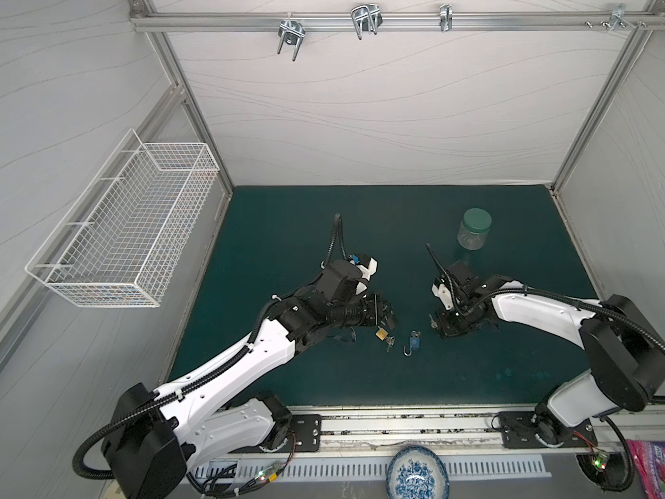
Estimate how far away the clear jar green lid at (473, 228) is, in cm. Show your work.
Opposite edges: (464, 249), (482, 207)
True span ≈ 14.7 cm
Apparent span = √((482 − 464)² + (249 − 207)²) = 46 px
Focal length ≈ 350 px
Depth = focal length × true span / apparent span = 350 × 14.7 / 46 = 111.8 cm
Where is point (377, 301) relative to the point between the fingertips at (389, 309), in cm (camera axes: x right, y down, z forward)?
-2.5, -4.1, -9.3
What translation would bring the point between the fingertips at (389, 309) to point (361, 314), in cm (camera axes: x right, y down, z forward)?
-5.7, -1.7, -10.0
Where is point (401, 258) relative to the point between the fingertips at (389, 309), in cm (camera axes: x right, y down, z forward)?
2.5, -11.6, -1.9
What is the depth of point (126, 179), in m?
0.723
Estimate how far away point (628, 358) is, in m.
0.455
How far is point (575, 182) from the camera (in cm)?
120.5
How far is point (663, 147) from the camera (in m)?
0.821
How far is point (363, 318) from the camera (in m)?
0.674
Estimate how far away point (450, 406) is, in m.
0.804
